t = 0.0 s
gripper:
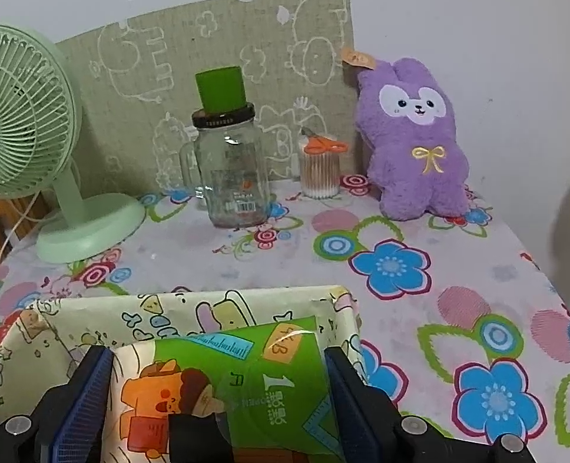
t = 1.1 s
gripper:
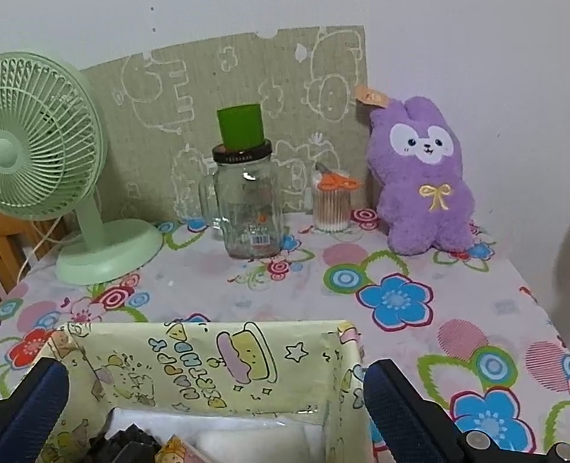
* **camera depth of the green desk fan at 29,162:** 12.3 inches
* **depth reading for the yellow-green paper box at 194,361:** 8.4 inches
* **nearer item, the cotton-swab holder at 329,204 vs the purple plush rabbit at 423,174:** the purple plush rabbit
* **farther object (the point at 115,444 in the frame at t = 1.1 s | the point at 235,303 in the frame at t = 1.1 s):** the point at 235,303 in the frame at t = 1.1 s
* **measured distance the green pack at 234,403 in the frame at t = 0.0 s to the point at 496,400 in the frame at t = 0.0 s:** 8.6 inches
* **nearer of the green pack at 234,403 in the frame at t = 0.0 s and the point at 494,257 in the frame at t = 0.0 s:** the green pack at 234,403 in the frame at t = 0.0 s
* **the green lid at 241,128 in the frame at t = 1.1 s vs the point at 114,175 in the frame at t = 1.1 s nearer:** the green lid at 241,128 in the frame at t = 1.1 s
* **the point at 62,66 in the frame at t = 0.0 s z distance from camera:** 11.1 inches
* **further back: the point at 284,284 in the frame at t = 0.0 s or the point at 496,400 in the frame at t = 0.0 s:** the point at 284,284 in the frame at t = 0.0 s
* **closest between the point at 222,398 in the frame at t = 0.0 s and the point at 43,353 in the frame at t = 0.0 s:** the point at 222,398 in the frame at t = 0.0 s
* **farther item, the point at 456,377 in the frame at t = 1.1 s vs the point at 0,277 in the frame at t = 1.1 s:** the point at 0,277 in the frame at t = 1.1 s
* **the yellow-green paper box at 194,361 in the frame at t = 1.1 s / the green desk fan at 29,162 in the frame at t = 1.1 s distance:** 11.2 inches
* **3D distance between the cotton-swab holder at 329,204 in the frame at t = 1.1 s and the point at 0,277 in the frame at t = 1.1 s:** 28.1 inches
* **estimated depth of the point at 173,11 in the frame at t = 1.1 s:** 17.5 inches
